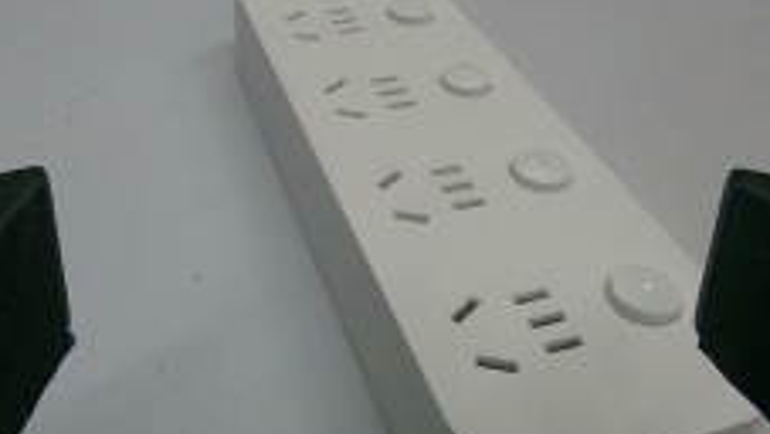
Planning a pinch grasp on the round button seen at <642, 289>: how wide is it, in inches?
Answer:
0.6 inches
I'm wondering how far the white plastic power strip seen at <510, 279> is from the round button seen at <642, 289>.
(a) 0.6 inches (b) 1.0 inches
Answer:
b
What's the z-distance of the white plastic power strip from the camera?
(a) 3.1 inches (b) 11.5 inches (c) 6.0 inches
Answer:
c
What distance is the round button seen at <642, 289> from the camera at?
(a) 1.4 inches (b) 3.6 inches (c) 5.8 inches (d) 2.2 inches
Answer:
c
